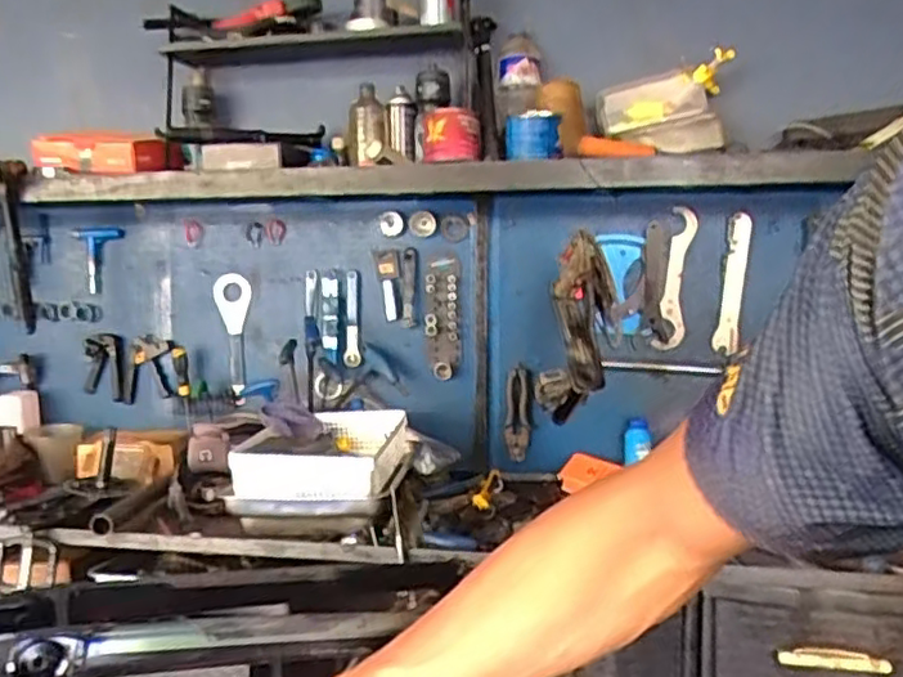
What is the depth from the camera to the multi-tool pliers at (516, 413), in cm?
151.9
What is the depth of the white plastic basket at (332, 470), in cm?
137.5
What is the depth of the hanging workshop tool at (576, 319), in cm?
126.6
